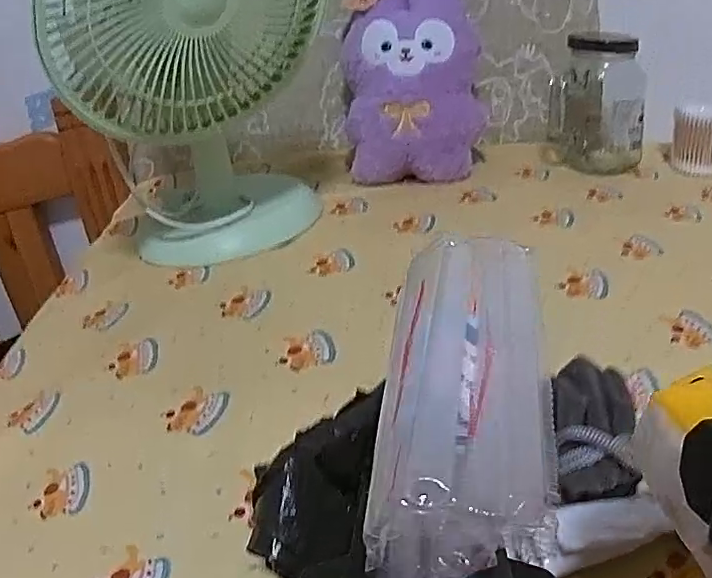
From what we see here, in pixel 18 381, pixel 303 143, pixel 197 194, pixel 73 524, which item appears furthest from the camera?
pixel 303 143

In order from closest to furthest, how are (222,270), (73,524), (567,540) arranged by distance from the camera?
1. (567,540)
2. (73,524)
3. (222,270)

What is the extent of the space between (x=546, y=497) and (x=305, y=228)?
18.17 inches

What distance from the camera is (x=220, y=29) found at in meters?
0.388

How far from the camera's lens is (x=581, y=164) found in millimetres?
596

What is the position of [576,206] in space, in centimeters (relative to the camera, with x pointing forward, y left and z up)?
(51.8, -19.3, 7.6)

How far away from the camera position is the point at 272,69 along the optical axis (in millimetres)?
447

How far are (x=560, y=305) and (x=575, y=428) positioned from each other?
17.2 centimetres

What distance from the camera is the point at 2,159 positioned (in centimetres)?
67.1

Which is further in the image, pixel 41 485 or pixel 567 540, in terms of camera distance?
pixel 41 485

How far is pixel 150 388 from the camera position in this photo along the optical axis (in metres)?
0.357

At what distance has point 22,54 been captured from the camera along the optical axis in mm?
636

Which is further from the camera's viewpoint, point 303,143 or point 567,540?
point 303,143

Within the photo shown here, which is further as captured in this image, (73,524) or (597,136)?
(597,136)

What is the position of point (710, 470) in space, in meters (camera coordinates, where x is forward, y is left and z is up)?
(0.098, -0.066, -0.033)

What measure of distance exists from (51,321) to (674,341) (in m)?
0.449

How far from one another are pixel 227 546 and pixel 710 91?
0.730m

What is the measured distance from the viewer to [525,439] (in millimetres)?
99

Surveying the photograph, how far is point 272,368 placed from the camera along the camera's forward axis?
1.184ft

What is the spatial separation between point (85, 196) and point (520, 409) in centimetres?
70.5

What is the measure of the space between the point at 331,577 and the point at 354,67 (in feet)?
1.897

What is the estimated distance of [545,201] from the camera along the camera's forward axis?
53.1 cm

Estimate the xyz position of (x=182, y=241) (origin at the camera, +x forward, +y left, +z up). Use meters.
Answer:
(0.509, 0.147, 0.042)
